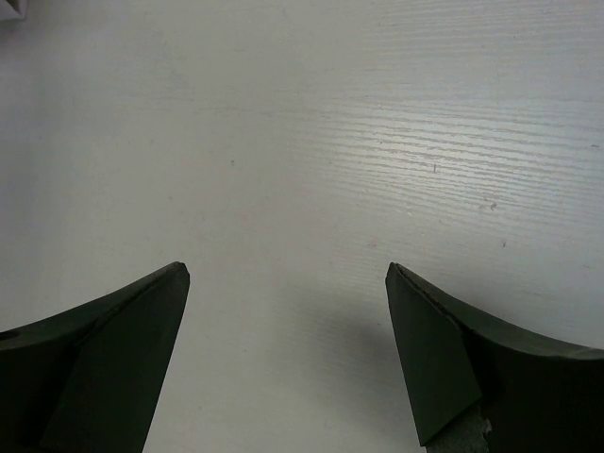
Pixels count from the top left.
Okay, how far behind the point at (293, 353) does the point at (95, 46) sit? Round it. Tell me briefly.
Looks like 9 cm.

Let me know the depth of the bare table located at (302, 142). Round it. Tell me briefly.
Somewhere near 27 cm.

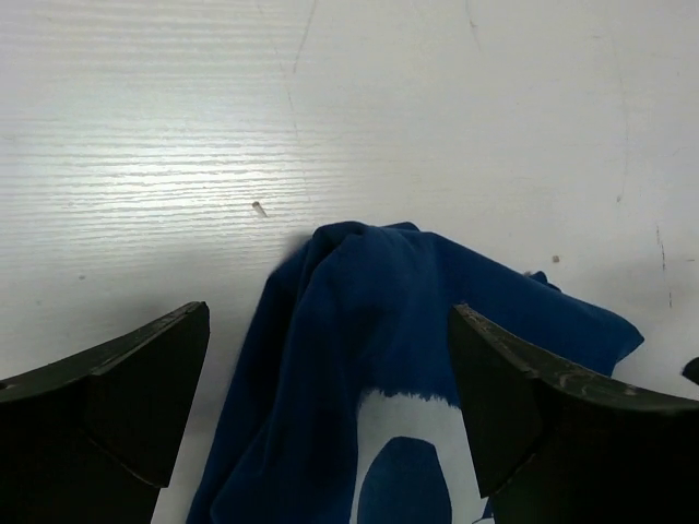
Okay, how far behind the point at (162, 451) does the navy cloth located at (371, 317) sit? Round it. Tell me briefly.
Looks like 8 cm.

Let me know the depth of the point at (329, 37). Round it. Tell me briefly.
Somewhere near 23 cm.

